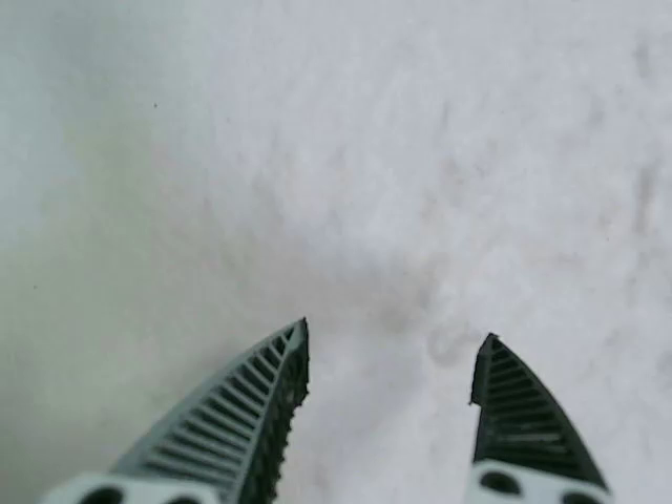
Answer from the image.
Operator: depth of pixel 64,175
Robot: 0.152 m
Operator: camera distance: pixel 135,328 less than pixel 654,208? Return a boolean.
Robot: False
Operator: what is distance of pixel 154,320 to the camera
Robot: 0.150 m
